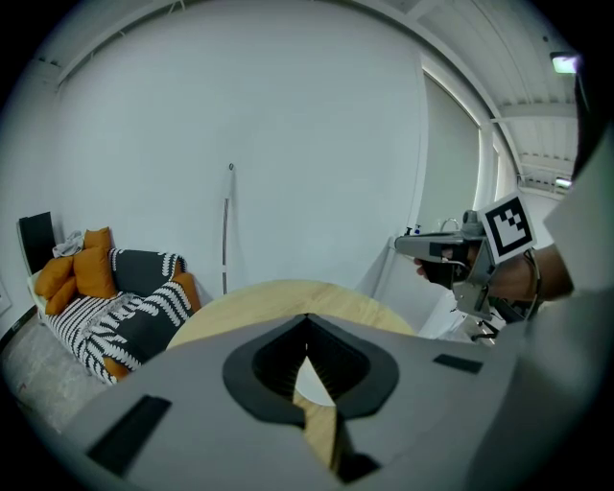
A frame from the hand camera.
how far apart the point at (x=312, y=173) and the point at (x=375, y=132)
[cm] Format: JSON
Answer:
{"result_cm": 46.3}
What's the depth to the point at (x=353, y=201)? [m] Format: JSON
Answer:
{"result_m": 0.783}
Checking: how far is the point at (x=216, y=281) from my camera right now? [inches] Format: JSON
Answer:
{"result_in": 31.4}
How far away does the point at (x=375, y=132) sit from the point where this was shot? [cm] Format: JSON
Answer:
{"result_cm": 66.4}
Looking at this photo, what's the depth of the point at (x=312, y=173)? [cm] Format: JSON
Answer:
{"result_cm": 69.3}
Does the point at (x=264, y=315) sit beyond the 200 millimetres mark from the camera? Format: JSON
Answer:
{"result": true}
